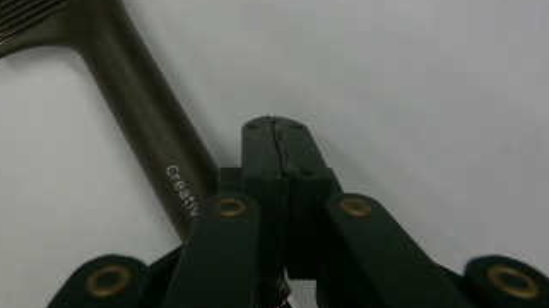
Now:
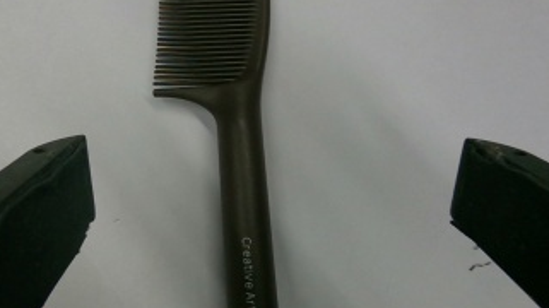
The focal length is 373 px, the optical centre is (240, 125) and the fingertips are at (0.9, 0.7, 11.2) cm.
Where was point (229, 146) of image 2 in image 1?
[104, 69]
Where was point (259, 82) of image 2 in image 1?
out of view
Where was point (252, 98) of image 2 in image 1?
out of view
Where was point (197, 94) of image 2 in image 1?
[40, 33]
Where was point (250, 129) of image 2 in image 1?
[119, 36]
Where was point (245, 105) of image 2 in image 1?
[102, 11]
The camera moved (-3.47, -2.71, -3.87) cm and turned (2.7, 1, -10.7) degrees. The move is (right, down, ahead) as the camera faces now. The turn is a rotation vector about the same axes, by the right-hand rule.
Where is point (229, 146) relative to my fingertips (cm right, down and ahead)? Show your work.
Match in image 1: (104, 69)
Lens distortion: small
Without the rotation = (104, 69) rotated by (-2.7, -1, 10.7) degrees = (109, 62)
Parallax in x = 109 - 229 = -120 px
Pixels from centre = 109 - 240 = -131 px
Depth = (focal length * move right - pixels from centre * move ahead) / parallax = (373 * (-3.47) - (-131) * (-3.87)) / (-120) = (-1294.31 - 506.97) / (-120) = -1801.28 / (-120) = 15.0 cm
Right of the camera = (x - centre x) * depth / focal length = (229 - 240) * 15.0 / 373 = -0.4 cm
Down from the camera = (y - centre y) * depth / focal length = (146 - 125) * 15.0 / 373 = 0.8 cm
Offset = (right, down, depth) - fingertips = (-0.4, 0.8, 15.0) - (0.9, 0.7, 11.2) = (-1.3, 0.1, 3.8) cm
Would closing now pinch that exact spot? no
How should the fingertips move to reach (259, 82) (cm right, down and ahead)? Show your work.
Match in image 1: out of view, so can't triangulate
Depth ~ 16.0 cm
Right of the camera = (x - centre x) * depth / focal length = (259 - 240) * 16.0 / 373 = 0.8 cm
Down from the camera = (y - centre y) * depth / focal length = (82 - 125) * 16.0 / 373 = -1.8 cm
Offset = (right, down, depth) - fingertips = (0.8, -1.8, 16.0) - (0.9, 0.7, 11.2) = (-0.1, -2.5, 4.8) cm
Would closing now pinch that exact spot? no
